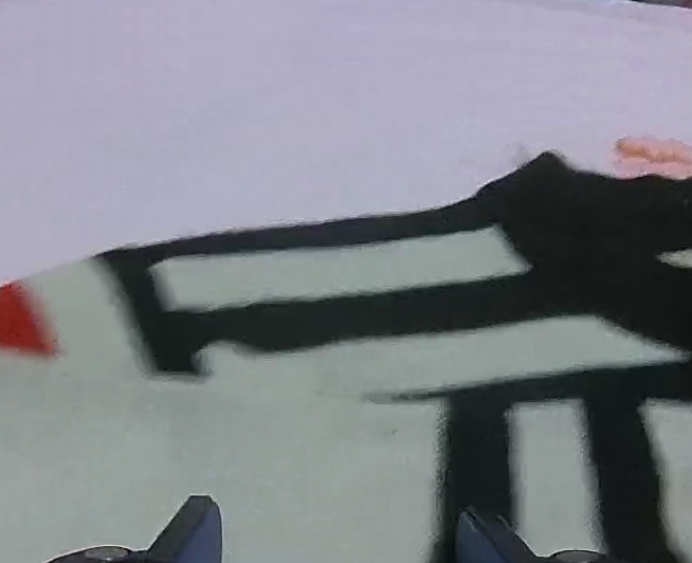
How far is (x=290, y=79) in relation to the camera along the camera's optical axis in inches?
13.13

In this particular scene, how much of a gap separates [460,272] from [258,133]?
0.333 ft

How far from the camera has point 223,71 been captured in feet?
1.093

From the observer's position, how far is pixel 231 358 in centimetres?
19.5

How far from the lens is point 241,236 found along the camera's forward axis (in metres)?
0.238

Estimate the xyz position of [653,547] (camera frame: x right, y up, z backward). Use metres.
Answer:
(0.067, -0.057, -0.157)

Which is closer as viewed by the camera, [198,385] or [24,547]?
[24,547]

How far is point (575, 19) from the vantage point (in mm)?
446

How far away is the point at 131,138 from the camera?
0.282m

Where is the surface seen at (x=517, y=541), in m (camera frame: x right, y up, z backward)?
(0.027, -0.041, -0.119)

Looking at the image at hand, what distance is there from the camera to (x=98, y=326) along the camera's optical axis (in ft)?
0.642

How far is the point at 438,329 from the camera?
0.217 m

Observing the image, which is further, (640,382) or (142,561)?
(640,382)

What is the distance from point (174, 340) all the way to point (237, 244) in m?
0.046

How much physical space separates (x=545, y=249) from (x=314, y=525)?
0.131 m

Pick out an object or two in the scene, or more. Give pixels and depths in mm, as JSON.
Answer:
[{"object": "pale floral bedsheet", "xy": [21, 129], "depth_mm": 280}]

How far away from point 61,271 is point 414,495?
0.371 ft

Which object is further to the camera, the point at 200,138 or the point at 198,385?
the point at 200,138
